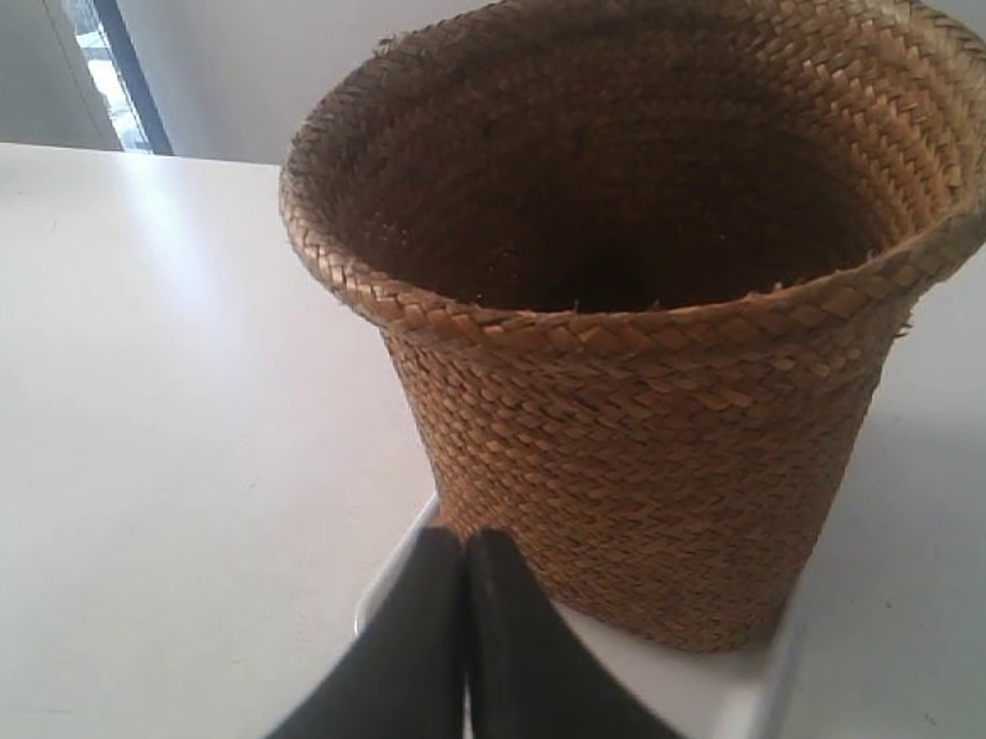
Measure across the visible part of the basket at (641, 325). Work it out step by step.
True size ≈ 24.3 cm
Edge pixels: (347, 77), (879, 380)
Apparent size = √((879 - 347)² + (380 - 77)²) = 612 px
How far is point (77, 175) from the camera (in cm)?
89.9
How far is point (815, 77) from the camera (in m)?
0.370
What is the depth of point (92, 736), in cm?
39.9
